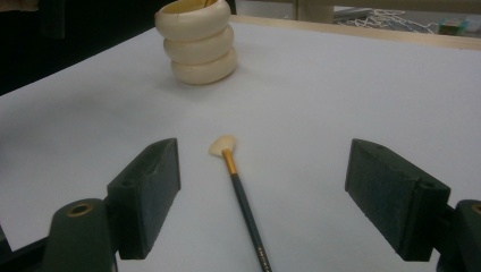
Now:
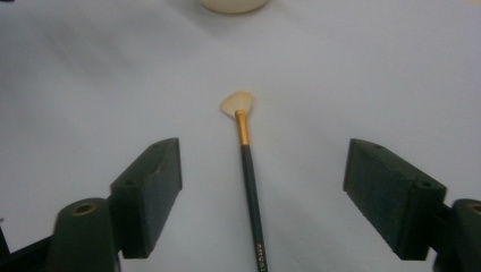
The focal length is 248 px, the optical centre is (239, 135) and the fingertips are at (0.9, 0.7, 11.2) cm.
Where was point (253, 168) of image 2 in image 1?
[244, 191]
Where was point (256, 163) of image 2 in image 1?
[247, 187]
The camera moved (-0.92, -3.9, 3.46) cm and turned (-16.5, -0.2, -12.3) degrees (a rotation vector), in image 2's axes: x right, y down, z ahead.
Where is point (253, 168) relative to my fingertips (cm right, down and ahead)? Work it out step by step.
In image 1: (244, 191)
Lens distortion: small
Without the rotation = (244, 191) rotated by (16.5, 0.2, 12.3) degrees = (241, 119)
Shift in y = 119 - 168 = -49 px
Pixels from centre = 119 - 135 = -16 px
Depth = (focal length × move down - pixels from centre × move ahead) / shift = (248 × (-3.9) - (-16) × 3.46) / (-49) = (-967.2 - (-55.36)) / (-49) = -911.84 / (-49) = 18.6 cm
Right of the camera = (x - centre x) × depth / focal length = (253 - 239) × 18.6 / 248 = 1.1 cm
Down from the camera = (y - centre y) × depth / focal length = (168 - 135) × 18.6 / 248 = 2.5 cm
From the fingertips = (right, down, depth) - fingertips = (1.1, 2.5, 18.6) - (0.9, 0.7, 11.2) = (0.2, 1.8, 7.4) cm
Is that point where the fingertips would close? no
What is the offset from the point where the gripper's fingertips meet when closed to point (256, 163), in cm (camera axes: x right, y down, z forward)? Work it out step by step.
In image 1: (247, 187)
Lens distortion: small
Without the rotation = (247, 187) rotated by (16.5, 0.2, 12.3) degrees = (244, 116)
Shift in y = 116 - 163 = -47 px
Pixels from centre = 116 - 135 = -19 px
Depth = (focal length × move down - pixels from centre × move ahead) / shift = (248 × (-3.9) - (-19) × 3.46) / (-47) = (-967.2 - (-65.74)) / (-47) = -901.46 / (-47) = 19.2 cm
Right of the camera = (x - centre x) × depth / focal length = (256 - 239) × 19.2 / 248 = 1.3 cm
Down from the camera = (y - centre y) × depth / focal length = (163 - 135) × 19.2 / 248 = 2.2 cm
From the fingertips = (right, down, depth) - fingertips = (1.3, 2.2, 19.2) - (0.9, 0.7, 11.2) = (0.4, 1.5, 8.0) cm
Is that point where the fingertips would close? no
